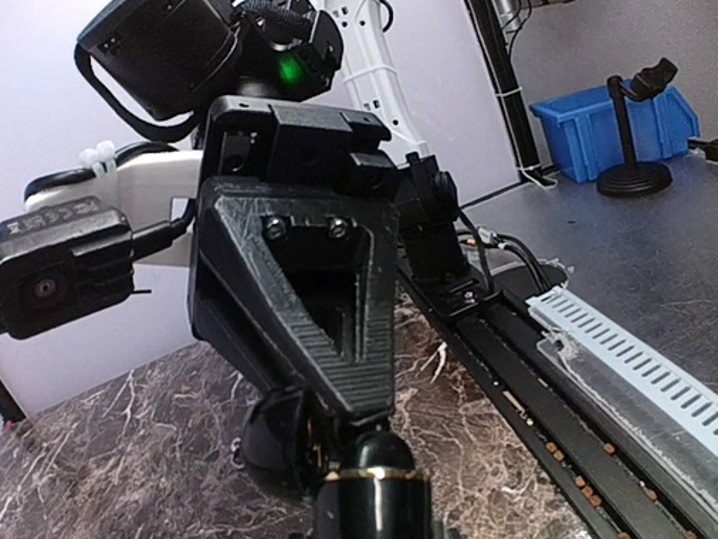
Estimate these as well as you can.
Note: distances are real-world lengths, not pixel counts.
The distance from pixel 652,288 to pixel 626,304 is 3.4 centimetres.
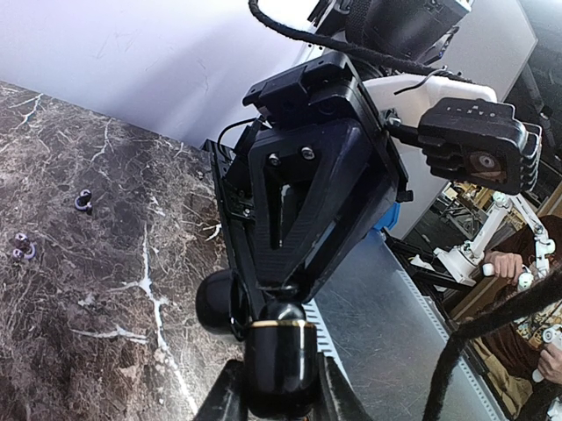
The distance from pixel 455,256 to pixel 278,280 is 96.2 centimetres.
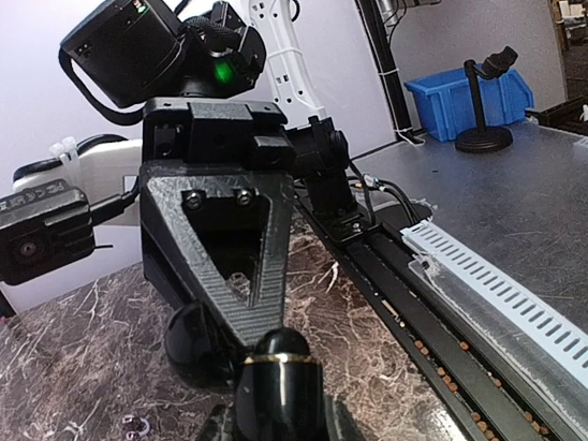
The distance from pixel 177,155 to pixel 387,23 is 67.3 centimetres.
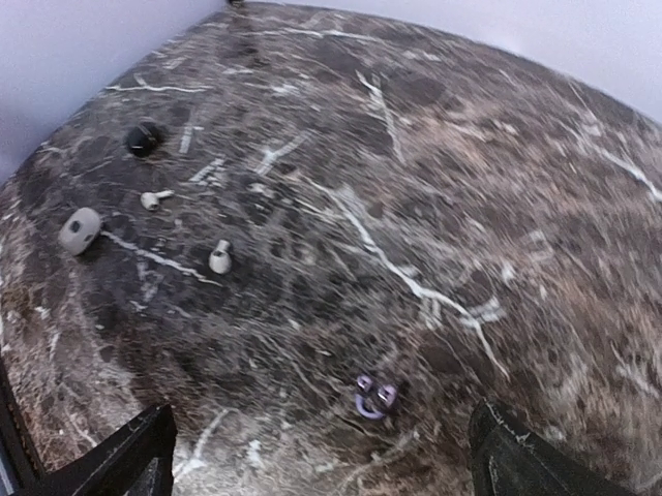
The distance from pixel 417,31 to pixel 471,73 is 13.5 centimetres.
